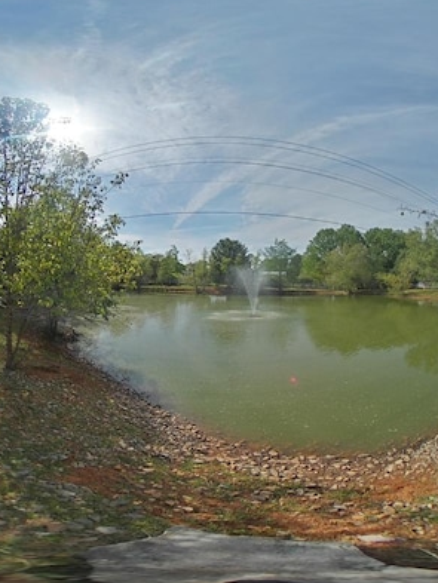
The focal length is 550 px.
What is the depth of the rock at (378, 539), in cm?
490.4
